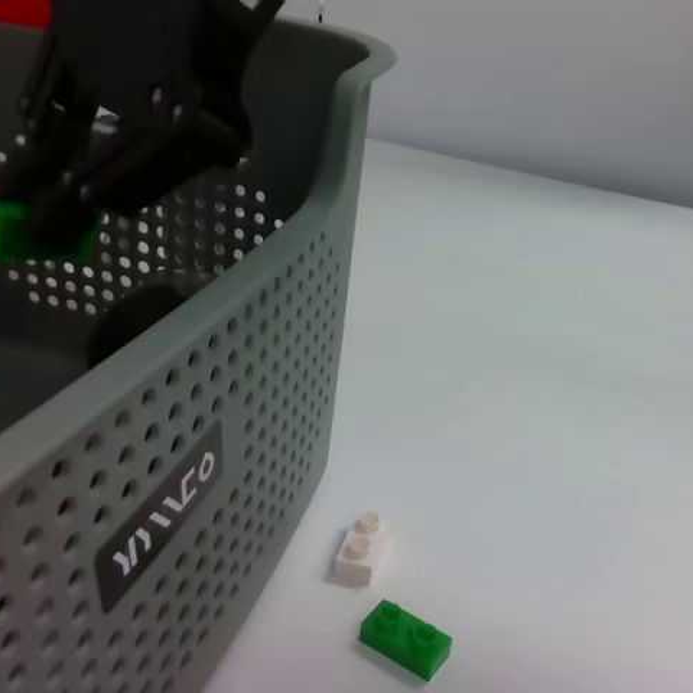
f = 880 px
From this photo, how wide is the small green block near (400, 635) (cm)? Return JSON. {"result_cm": 1.7}
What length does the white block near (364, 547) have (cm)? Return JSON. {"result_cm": 3.2}
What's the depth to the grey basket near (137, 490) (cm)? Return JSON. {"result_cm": 21.4}
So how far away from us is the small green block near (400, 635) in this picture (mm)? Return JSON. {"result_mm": 325}
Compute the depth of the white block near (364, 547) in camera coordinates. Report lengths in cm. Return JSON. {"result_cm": 36.2}
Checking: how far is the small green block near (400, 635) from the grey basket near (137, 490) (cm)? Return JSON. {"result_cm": 14.5}
